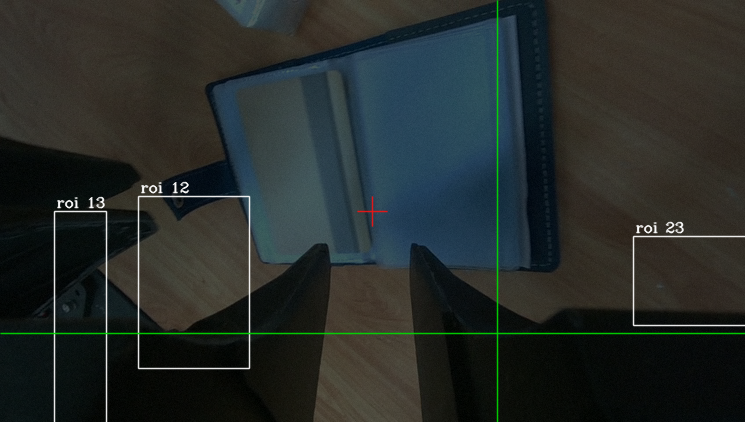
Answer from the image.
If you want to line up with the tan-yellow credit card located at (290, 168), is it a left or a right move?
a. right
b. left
b
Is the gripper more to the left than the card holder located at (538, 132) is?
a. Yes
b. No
a
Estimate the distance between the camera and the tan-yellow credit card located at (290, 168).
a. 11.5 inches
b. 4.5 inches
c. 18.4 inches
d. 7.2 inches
d
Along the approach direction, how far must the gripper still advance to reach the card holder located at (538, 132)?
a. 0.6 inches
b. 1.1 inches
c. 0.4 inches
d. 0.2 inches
b
